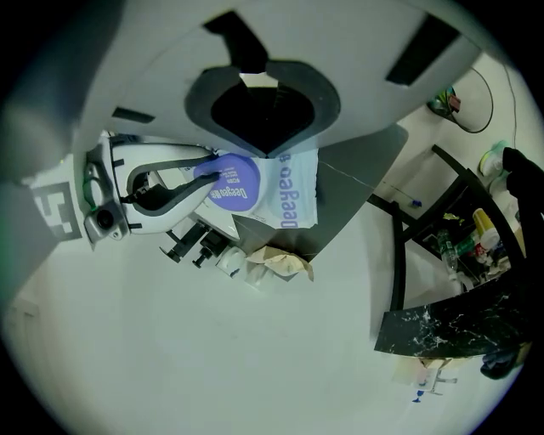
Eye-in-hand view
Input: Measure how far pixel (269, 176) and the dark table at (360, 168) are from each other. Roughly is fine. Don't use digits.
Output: seven centimetres
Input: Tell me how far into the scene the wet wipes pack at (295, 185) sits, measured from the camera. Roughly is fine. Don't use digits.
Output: ten centimetres
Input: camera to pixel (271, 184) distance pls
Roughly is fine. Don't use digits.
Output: eleven centimetres
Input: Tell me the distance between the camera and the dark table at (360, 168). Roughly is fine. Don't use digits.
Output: eight centimetres
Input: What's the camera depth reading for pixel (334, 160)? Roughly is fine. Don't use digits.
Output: nine centimetres
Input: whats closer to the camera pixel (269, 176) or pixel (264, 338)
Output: pixel (269, 176)
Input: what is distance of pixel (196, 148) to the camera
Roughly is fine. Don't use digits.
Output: ten centimetres
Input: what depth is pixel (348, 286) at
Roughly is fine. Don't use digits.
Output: forty-one centimetres
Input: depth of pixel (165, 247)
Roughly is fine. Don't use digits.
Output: forty-seven centimetres
